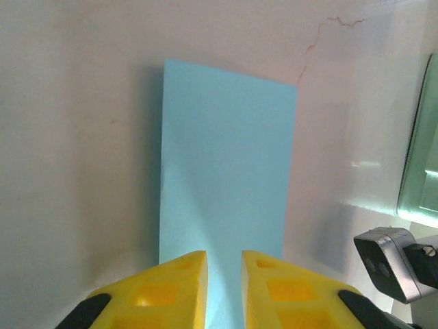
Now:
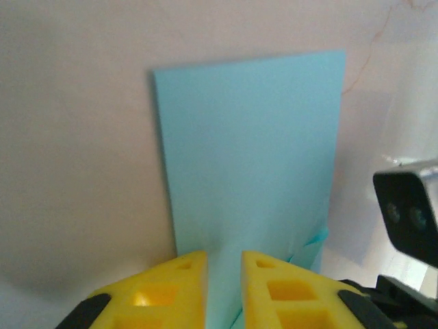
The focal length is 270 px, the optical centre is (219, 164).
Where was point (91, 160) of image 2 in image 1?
[32, 159]
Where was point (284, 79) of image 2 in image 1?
[221, 85]
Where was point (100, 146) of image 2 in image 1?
[41, 145]
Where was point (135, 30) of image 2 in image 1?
[69, 44]
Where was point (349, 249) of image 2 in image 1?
[312, 247]
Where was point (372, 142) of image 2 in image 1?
[321, 144]
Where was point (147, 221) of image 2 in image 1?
[93, 217]
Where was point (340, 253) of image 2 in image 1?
[303, 251]
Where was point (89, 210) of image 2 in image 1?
[33, 205]
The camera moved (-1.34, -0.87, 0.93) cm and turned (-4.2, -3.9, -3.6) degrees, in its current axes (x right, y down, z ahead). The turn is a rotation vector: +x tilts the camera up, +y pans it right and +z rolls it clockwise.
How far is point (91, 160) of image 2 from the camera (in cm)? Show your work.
In image 1: (32, 159)
Lens distortion: small
With the camera's turn undone = (32, 159) rotated by (4.2, 3.9, 3.6) degrees = (58, 129)
Disparity in x = 58 − 91 = -33 px
Pixels from centre = 58 − 219 = -161 px
Depth = (focal length × move right − pixels from centre × move ahead) / disparity = (270 × (-1.34) − (-161) × 0.93) / (-33) = (-361.8 − (-149.73)) / (-33) = -212.07 / (-33) = 6.4 cm
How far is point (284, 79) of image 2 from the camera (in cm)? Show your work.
In image 1: (221, 85)
Lens distortion: small
With the camera's turn undone = (221, 85) rotated by (4.2, 3.9, 3.6) degrees = (245, 64)
Disparity in x = 245 − 284 = -39 px
Pixels from centre = 245 − 219 = 26 px
Depth = (focal length × move right − pixels from centre × move ahead) / disparity = (270 × (-1.34) − 26 × 0.93) / (-39) = (-361.8 − 24.18) / (-39) = -385.98 / (-39) = 9.9 cm
